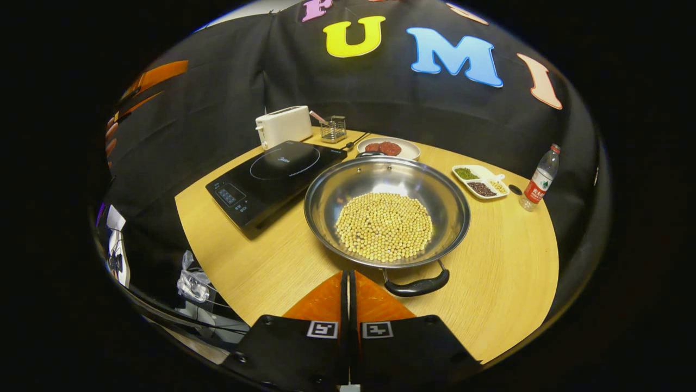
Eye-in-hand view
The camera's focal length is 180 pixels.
Is the spot at pixel 423,181 nearer to the point the photo was taken from than the spot at pixel 228,273?
Answer: No.
Is the spot at pixel 477,267 nearer to the point the photo was taken from than the spot at pixel 225,176?
Answer: Yes.
Is the spot at pixel 277,149 nearer to the point the photo was taken from than the spot at pixel 417,162?
Answer: No.
At what distance from the camera does the spot at pixel 459,202 appear?
Answer: I'd say 25.5 centimetres.
